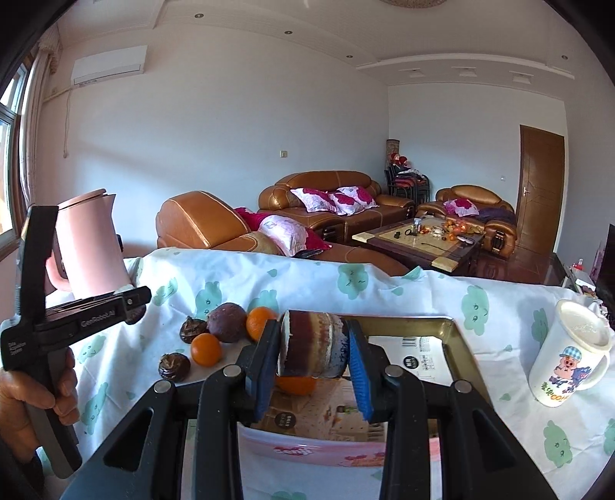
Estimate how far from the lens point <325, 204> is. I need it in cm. Roughly 241.1 centimetres.
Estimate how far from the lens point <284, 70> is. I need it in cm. Roughly 226.4 centimetres.
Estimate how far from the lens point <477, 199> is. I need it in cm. Roughly 289.4 centimetres.
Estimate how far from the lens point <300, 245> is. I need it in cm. Roughly 141.6 centimetres.
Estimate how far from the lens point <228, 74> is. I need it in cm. Roughly 186.9 centimetres.
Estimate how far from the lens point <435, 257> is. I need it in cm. Roughly 134.5 centimetres.
